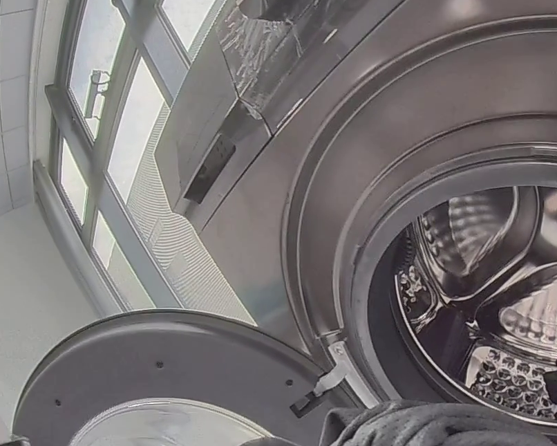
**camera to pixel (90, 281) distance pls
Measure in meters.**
3.757

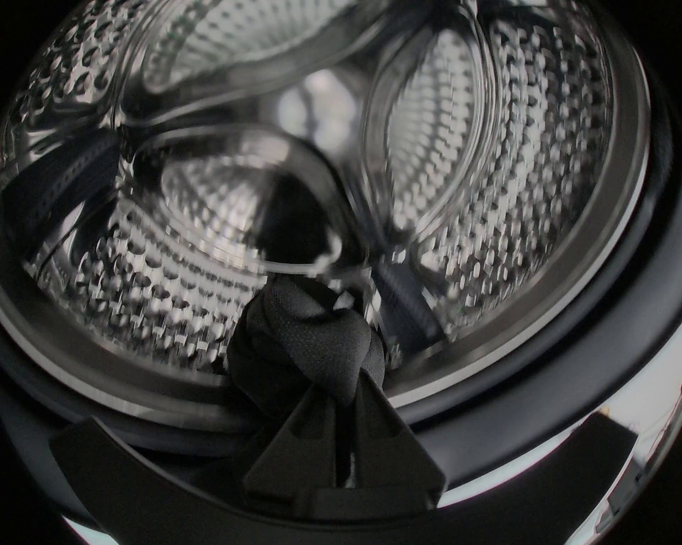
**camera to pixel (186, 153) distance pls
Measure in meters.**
0.152

